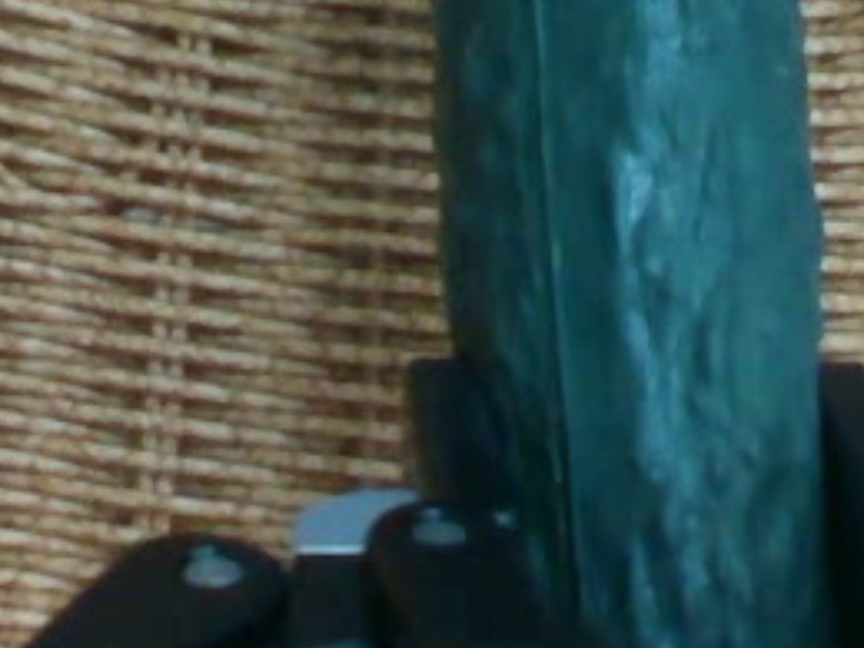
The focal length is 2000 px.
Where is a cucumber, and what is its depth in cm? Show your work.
Position in the image: (626, 78)
Edge pixels: (439, 75), (801, 52)
Span in the image = √((801 − 439)² + (75 − 52)²) = 363 px
Physical span ≈ 3.0 cm
Distance = focal length × physical span / span in the image = 2000 × 3.0 / 363 = 16.5 cm
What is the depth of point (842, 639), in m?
0.155
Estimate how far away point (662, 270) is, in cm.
15.5
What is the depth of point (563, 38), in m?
0.161
